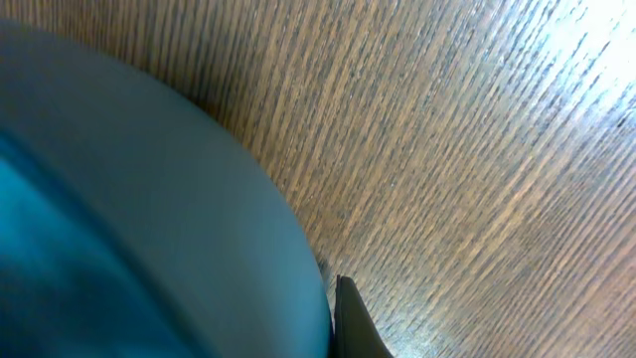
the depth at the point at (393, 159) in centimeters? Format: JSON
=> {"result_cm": 9.0}
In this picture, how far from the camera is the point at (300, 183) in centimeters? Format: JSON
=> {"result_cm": 9.7}
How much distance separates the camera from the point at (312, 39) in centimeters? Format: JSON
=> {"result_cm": 8.2}
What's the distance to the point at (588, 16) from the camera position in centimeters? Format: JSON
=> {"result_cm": 7.2}
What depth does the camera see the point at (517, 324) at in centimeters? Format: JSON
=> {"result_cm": 10.3}
